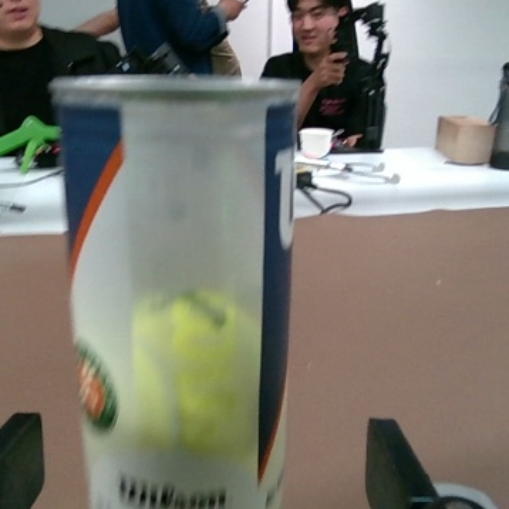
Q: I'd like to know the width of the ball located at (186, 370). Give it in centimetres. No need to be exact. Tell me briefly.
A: roughly 4 centimeters
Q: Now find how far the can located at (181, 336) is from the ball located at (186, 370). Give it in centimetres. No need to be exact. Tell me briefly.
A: Straight line: 1 centimeter.
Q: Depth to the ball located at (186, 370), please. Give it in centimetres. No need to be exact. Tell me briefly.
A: Depth: 16 centimeters.
